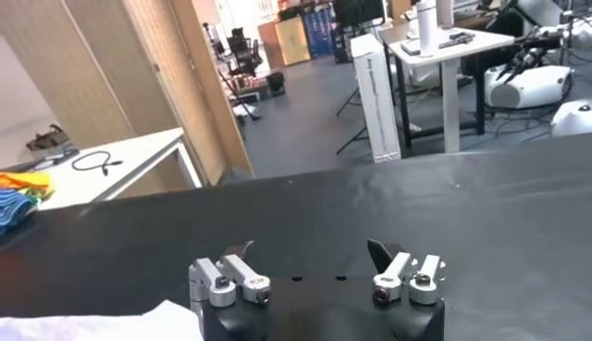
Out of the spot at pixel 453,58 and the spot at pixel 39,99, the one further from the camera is the spot at pixel 39,99.
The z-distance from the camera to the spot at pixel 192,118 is 2.21 meters.
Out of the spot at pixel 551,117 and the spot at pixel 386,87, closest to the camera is the spot at pixel 386,87.
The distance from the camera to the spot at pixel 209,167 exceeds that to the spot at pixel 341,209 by 1.86 meters.
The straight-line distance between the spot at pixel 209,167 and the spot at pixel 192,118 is 0.38 meters.
